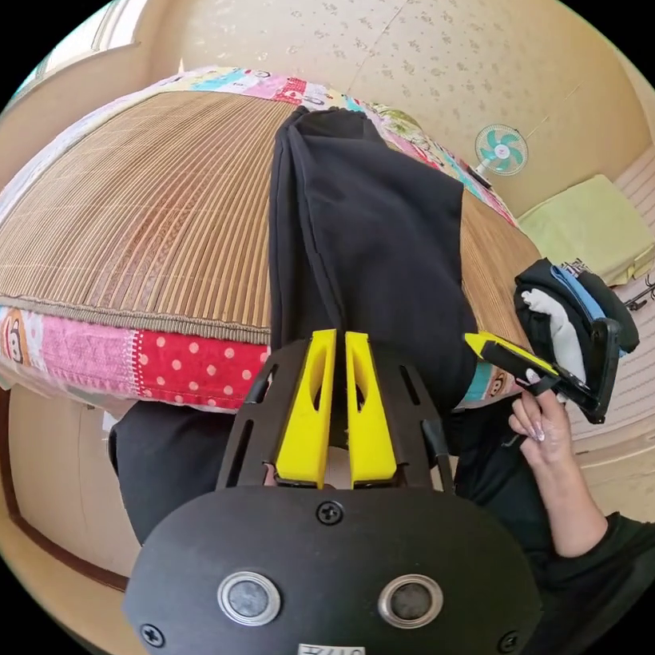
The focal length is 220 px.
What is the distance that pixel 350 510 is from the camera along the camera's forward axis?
44mm

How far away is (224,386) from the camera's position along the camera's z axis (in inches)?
6.74

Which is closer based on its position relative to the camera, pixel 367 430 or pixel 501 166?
pixel 367 430

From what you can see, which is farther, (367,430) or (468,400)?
(468,400)

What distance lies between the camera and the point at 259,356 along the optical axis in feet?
0.589

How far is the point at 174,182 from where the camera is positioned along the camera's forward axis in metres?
0.226

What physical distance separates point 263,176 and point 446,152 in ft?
4.766

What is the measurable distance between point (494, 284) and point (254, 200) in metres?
0.528

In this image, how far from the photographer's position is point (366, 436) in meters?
0.069

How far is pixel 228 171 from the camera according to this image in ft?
0.879

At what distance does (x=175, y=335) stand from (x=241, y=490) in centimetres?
15.0

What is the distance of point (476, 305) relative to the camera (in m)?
0.357

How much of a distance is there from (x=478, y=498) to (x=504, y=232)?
0.990m

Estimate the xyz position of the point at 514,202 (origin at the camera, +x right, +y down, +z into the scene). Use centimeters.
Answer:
(158.1, -111.2, 135.8)

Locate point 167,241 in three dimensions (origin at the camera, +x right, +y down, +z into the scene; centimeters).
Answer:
(-16.2, -8.7, 18.7)

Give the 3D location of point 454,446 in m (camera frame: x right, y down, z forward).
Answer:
(0.322, 0.299, 0.467)

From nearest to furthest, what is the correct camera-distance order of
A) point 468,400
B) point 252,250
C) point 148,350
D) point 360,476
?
1. point 360,476
2. point 148,350
3. point 252,250
4. point 468,400

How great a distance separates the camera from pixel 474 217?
62.5cm

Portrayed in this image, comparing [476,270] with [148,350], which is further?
[476,270]

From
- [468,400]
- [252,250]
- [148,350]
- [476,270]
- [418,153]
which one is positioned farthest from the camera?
[418,153]

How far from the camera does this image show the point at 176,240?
191 millimetres

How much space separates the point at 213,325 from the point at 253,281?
0.057m

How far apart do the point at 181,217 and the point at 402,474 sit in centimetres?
29.0
